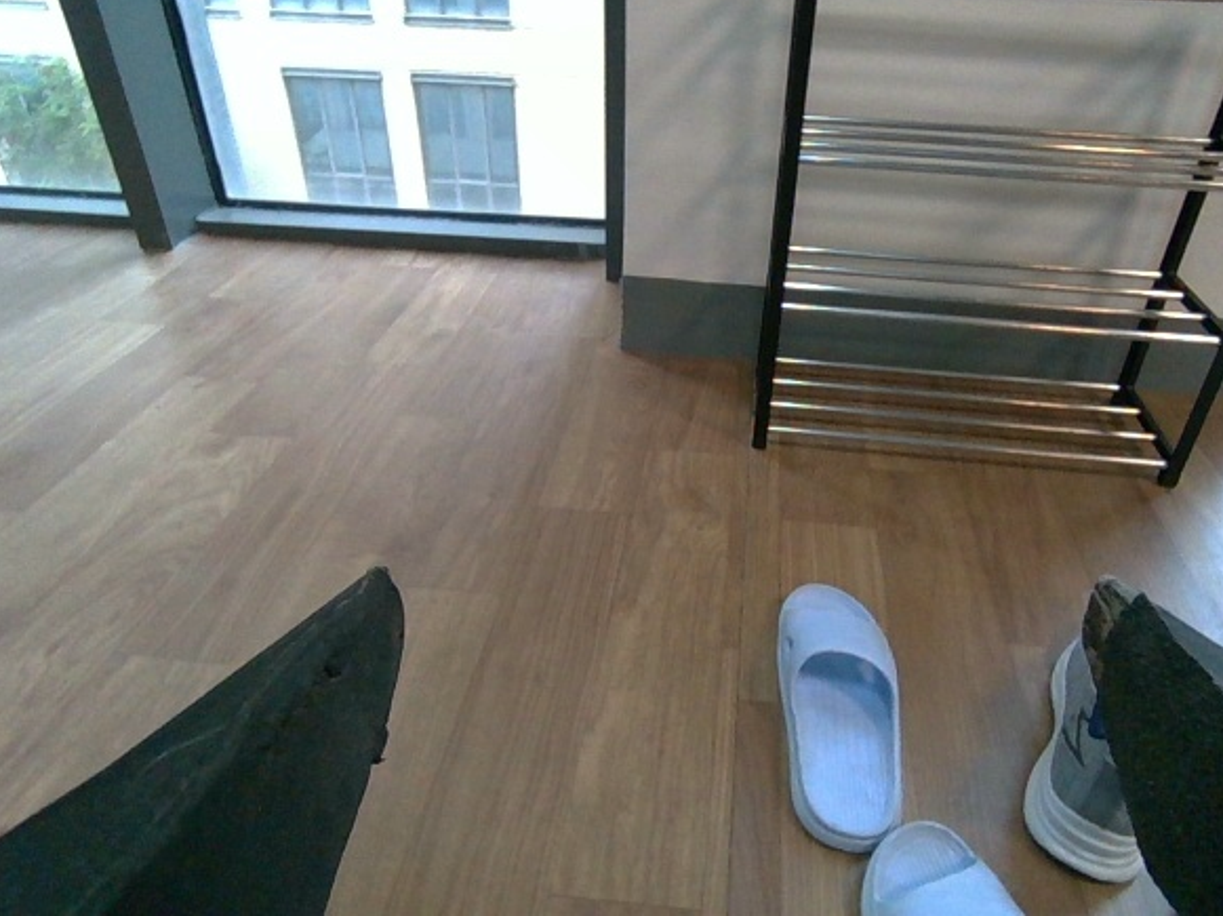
Which one is less deep in the scene, the shoe @ (1074,815) or the slipper @ (836,664)?
Options: the shoe | the slipper
Answer: the shoe
Jaw opening for the slipper @ (836,664)?
Options: 39.8 cm | 8.8 cm | 18.8 cm
Answer: 8.8 cm
Using depth, how far is the rack @ (1061,422) from the slipper @ (836,664)?
Options: 81.3 cm | 53.4 cm
Answer: 53.4 cm
What is the depth value of the rack?
Options: 55.2 cm | 103.3 cm
Answer: 103.3 cm
